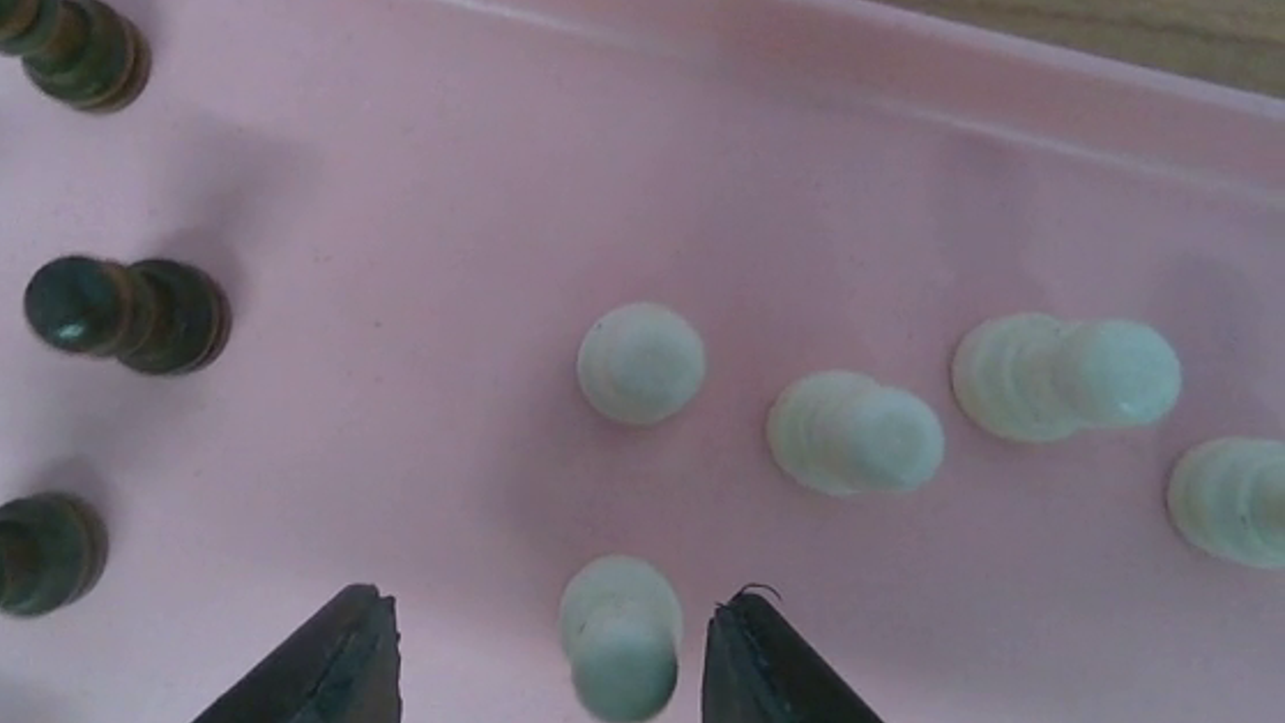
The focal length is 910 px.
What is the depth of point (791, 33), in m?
0.113
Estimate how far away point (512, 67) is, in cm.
12.2
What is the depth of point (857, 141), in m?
0.119
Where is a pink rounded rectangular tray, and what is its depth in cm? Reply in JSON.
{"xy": [443, 134], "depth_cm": 12.2}
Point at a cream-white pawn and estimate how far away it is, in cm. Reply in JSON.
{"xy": [1226, 486], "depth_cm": 10.6}
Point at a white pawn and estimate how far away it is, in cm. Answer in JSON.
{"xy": [1037, 381], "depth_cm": 9.9}
